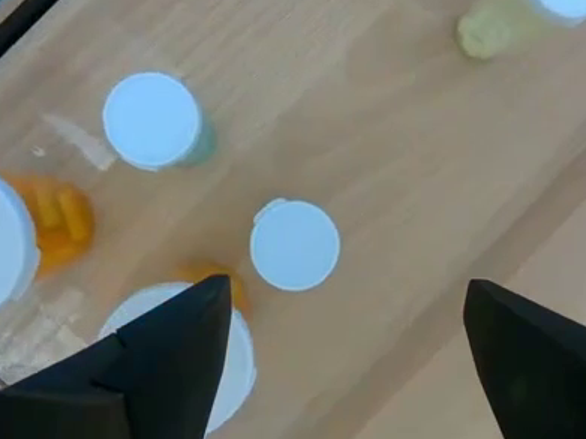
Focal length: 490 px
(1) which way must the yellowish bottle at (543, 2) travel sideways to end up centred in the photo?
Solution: left
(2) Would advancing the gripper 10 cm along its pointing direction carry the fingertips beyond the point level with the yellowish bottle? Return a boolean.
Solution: true
